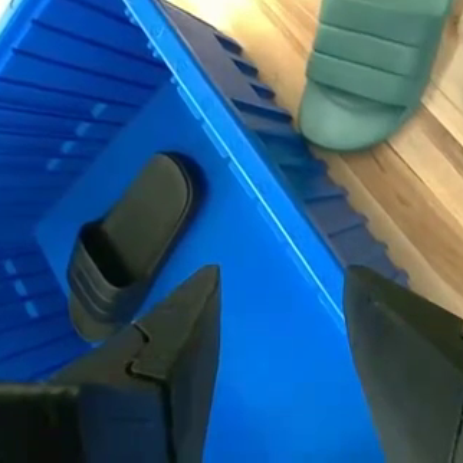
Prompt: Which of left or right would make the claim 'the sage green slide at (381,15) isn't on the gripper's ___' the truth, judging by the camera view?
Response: Left

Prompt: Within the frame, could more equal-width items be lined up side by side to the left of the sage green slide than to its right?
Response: Yes

